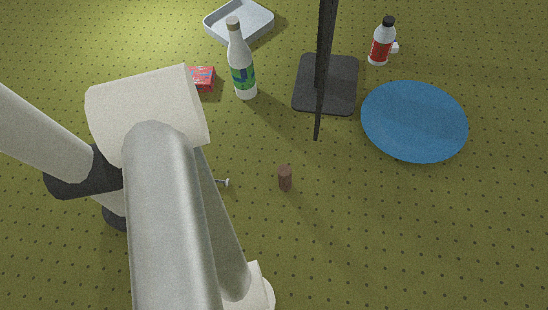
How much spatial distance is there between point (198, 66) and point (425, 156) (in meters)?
0.65

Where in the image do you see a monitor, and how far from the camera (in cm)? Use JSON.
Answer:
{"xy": [337, 77], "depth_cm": 87.2}

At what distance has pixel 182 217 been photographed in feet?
0.68

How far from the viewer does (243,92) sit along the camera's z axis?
0.84 metres

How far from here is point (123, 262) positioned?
0.66 meters

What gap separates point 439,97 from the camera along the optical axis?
0.81m

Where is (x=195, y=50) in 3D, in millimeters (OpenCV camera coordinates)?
(-246, -329, 980)

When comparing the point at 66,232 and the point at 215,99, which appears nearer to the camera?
the point at 66,232

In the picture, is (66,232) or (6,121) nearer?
(6,121)

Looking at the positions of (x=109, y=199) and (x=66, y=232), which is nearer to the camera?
(x=109, y=199)

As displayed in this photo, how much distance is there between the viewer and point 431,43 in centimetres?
93.1

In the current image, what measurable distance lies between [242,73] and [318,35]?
0.675ft

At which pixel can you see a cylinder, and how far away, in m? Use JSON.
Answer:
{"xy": [284, 177], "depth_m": 0.657}

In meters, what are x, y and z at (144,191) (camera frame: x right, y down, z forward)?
(-0.087, 0.025, 0.211)

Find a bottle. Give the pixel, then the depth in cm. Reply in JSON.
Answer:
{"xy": [382, 42], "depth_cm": 82.8}

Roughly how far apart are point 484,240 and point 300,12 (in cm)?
83.7

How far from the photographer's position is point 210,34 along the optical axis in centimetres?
100.1

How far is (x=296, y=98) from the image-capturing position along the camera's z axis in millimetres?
844

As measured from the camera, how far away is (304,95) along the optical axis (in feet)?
2.78

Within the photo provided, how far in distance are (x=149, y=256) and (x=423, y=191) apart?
2.147ft
